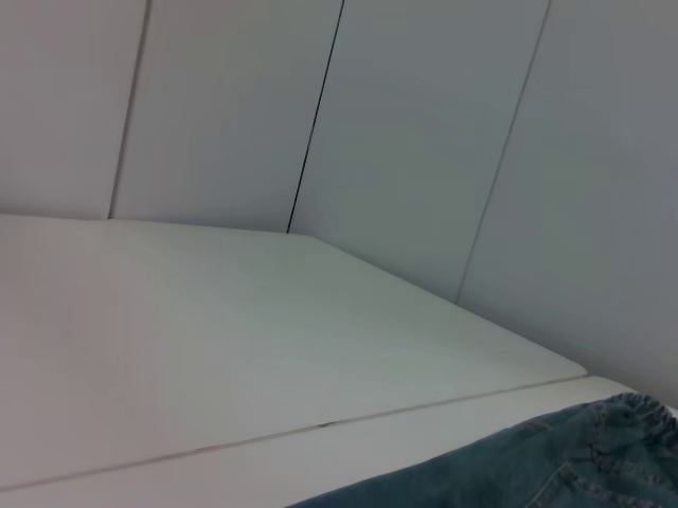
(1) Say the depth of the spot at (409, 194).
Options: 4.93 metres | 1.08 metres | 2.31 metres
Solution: 1.08 metres
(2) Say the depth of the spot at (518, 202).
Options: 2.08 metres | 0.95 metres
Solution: 0.95 metres
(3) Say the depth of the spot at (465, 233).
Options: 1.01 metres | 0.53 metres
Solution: 1.01 metres
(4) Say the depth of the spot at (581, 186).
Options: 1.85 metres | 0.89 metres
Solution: 0.89 metres
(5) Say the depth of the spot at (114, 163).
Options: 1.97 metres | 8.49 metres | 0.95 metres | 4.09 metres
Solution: 0.95 metres
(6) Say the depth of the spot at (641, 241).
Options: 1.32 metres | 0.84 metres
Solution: 0.84 metres
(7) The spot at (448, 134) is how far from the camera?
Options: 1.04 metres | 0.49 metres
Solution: 1.04 metres
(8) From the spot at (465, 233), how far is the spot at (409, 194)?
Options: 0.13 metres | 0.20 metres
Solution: 0.13 metres
